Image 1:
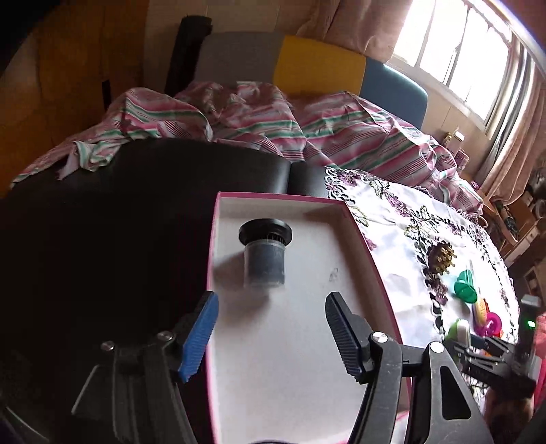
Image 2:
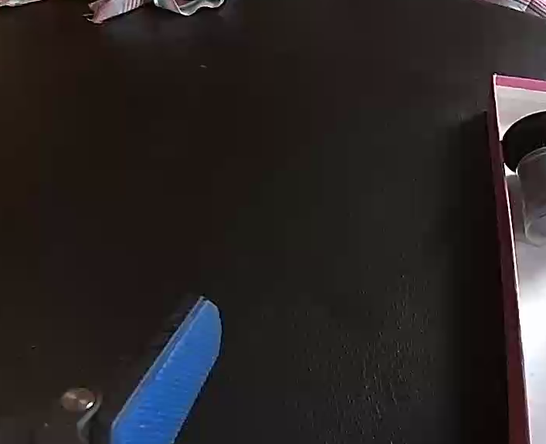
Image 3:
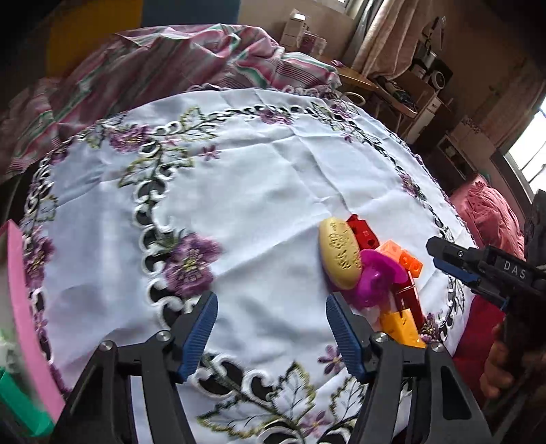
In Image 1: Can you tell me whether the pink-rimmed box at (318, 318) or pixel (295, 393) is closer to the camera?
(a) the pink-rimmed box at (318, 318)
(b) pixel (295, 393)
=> (b) pixel (295, 393)
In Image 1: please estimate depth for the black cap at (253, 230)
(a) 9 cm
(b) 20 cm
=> (b) 20 cm
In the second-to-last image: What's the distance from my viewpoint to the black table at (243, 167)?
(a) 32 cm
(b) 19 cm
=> (a) 32 cm
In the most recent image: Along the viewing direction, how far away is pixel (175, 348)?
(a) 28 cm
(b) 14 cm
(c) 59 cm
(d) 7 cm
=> (d) 7 cm
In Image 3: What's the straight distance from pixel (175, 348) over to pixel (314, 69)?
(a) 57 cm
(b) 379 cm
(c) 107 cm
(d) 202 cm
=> (a) 57 cm
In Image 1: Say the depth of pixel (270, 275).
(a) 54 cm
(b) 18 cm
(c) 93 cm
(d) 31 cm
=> (b) 18 cm
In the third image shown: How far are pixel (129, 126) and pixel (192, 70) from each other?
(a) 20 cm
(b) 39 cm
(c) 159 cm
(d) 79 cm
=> (a) 20 cm
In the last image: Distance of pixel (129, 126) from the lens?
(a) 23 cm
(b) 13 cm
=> (a) 23 cm
